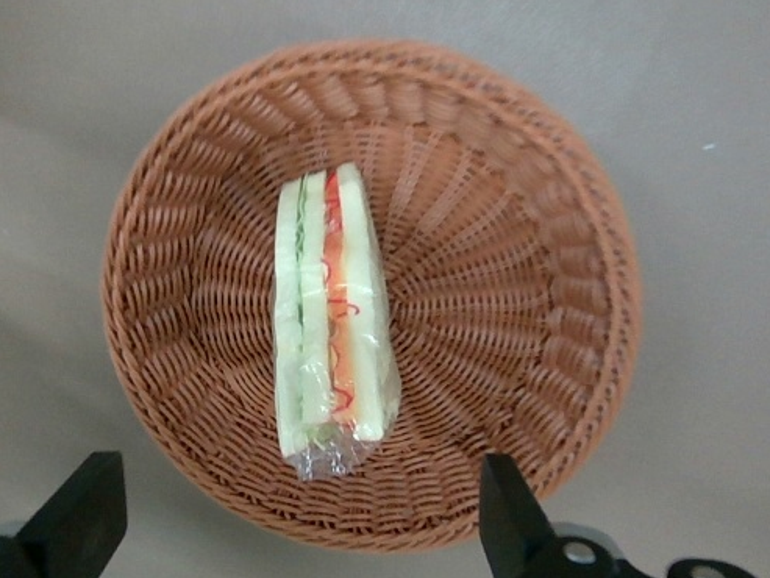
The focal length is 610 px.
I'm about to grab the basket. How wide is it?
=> 0.289 metres.
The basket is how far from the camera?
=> 0.364 metres.
